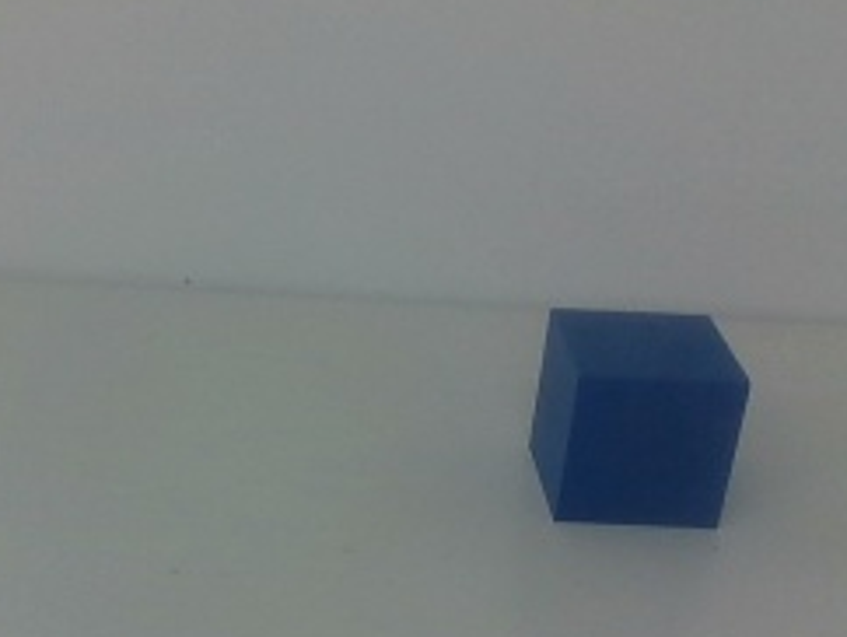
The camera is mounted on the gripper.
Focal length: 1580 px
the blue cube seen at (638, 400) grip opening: 6.0 centimetres.
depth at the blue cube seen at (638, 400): 46.5 centimetres.
